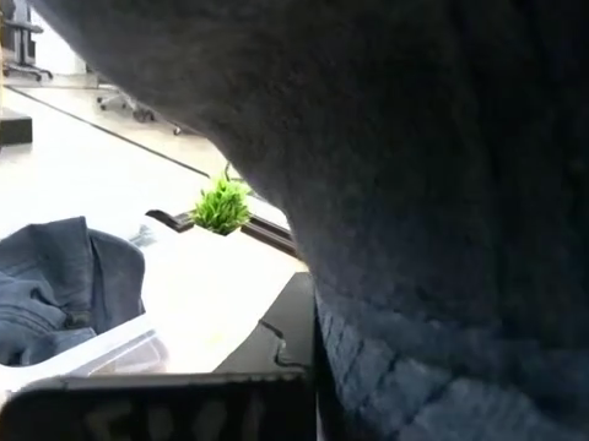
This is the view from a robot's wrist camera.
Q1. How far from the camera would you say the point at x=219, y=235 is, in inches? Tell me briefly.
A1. From the viewpoint of this photo, the point at x=219, y=235 is 29.8 in away.

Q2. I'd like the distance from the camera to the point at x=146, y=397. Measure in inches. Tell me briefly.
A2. The point at x=146, y=397 lies at roughly 1.4 in from the camera.

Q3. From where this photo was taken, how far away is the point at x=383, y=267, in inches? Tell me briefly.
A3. The point at x=383, y=267 is at a depth of 2.4 in.

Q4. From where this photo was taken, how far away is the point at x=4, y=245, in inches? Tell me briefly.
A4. Relative to the camera, the point at x=4, y=245 sits at a depth of 13.8 in.

